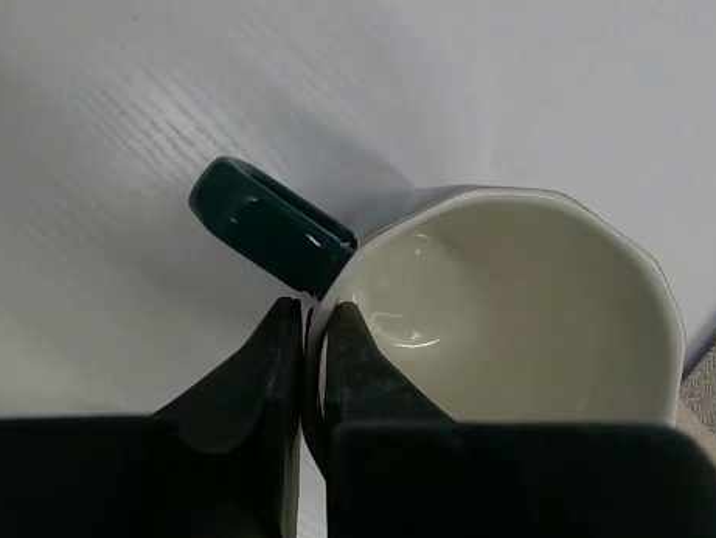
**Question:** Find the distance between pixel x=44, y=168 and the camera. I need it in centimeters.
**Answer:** 20.5 centimeters

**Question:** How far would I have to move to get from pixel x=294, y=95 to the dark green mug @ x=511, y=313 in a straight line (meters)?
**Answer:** 0.118 meters

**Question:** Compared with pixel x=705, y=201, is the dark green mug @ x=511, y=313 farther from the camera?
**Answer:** No

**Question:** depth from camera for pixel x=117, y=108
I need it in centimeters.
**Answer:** 21.1 centimeters

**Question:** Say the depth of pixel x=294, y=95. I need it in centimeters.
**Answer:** 22.8 centimeters

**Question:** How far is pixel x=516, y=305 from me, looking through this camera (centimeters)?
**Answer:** 16.9 centimeters

